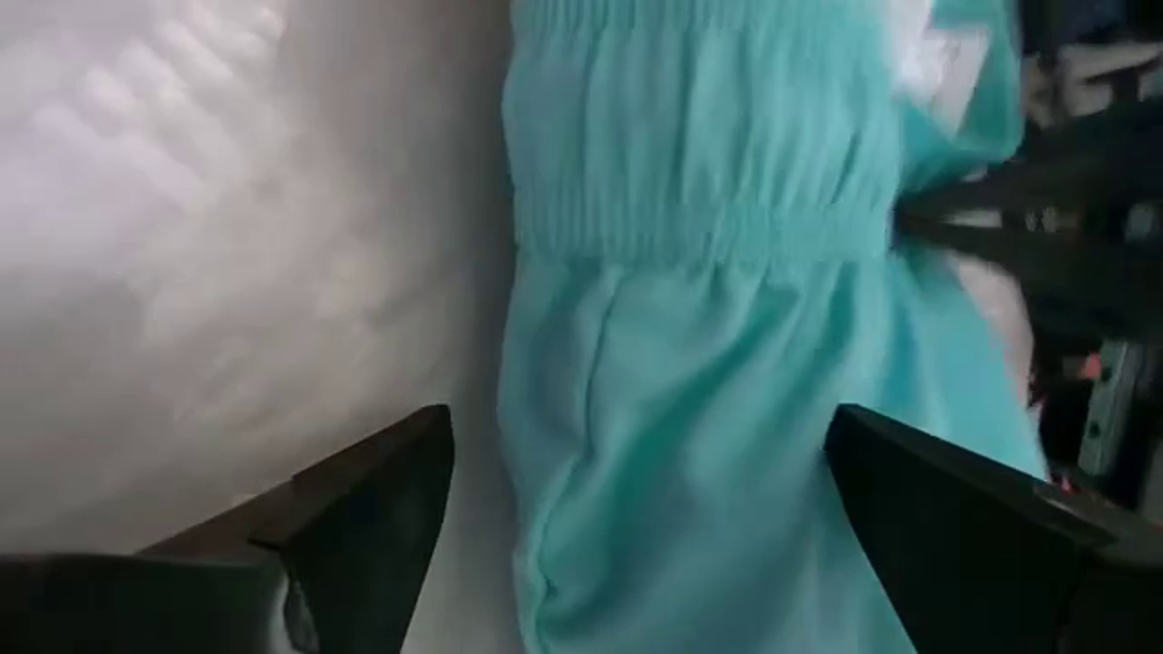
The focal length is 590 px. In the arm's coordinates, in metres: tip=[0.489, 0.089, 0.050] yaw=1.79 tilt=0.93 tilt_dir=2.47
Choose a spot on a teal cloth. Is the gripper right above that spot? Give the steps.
Teal cloth: at (691, 273)
Where the gripper would land: (640, 434)
Error right in the image ≈ -0.002 m
Error up in the image ≈ 0.028 m
Image right, in the arm's axes = (cos(yaw), sin(yaw)) = (cos(1.79), sin(1.79)) = (-0.217, 0.976)
Image up, in the arm's axes = (-sin(yaw), cos(yaw)) = (-0.976, -0.217)
Move = error right × image right + error up × image up = -0.002 × (-0.217, 0.976) + 0.028 × (-0.976, -0.217) = (-0.027, -0.008) m
Target = tip + move = (0.489, 0.089) + (-0.027, -0.008) = (0.462, 0.081) m
Distance to move = √((-0.027)² + (-0.008)²) = 0.028 m
Lined up (within 0.02 m)? 0.028 ≥ 0.02, so no
